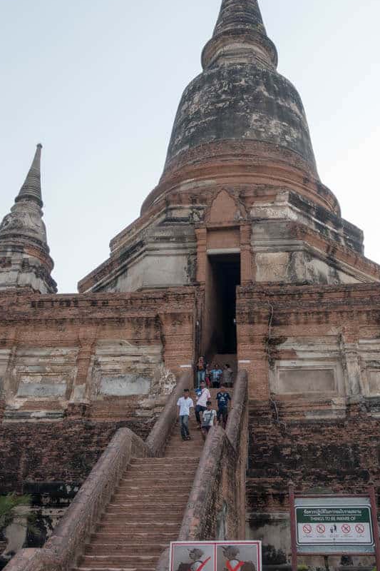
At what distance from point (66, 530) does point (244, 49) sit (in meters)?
25.8

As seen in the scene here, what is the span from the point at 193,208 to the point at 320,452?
1055cm

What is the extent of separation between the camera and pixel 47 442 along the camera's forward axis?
49.1 feet

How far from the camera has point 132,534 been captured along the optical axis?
9288 mm

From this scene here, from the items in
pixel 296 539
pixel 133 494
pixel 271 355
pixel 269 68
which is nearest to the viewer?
pixel 296 539

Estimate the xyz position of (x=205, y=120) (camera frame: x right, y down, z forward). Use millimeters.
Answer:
(631, -6592, 26389)

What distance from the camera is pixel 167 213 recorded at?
22.2 metres

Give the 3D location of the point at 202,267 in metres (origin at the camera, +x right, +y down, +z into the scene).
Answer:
(0.36, -0.54, 19.49)

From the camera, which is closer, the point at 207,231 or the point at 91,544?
the point at 91,544

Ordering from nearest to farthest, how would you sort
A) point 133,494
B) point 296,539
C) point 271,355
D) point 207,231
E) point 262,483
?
point 296,539 < point 133,494 < point 262,483 < point 271,355 < point 207,231

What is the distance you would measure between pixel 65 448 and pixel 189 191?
11.3 meters

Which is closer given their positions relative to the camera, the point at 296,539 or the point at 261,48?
the point at 296,539

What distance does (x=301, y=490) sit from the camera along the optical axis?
42.1 feet

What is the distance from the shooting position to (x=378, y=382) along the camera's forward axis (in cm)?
1530

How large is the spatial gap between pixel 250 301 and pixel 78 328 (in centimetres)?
444

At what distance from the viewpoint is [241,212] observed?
20.6 metres

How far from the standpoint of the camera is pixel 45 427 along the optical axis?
51.0 ft

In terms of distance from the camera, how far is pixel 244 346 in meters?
15.8

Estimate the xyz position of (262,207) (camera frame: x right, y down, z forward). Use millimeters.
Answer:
(2393, -2593, 21874)

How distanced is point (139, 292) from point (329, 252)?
273 inches

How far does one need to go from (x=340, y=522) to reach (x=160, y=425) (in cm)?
535

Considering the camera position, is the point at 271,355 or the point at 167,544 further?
the point at 271,355

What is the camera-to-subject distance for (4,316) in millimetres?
17261
